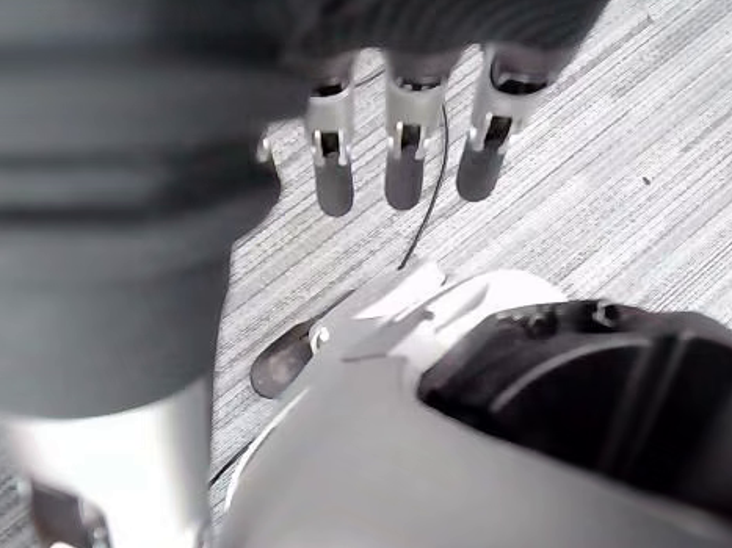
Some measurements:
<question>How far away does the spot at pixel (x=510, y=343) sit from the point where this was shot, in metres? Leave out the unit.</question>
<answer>0.146</answer>
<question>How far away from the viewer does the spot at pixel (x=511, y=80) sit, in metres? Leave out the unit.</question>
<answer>0.128</answer>
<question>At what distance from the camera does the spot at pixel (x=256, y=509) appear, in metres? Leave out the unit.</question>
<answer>0.109</answer>
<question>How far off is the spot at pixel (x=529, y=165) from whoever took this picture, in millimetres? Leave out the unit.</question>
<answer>588</answer>
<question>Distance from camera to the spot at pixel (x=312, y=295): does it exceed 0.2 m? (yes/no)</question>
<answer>Yes.</answer>
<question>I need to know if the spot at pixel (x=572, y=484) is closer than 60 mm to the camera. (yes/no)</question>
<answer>No.</answer>
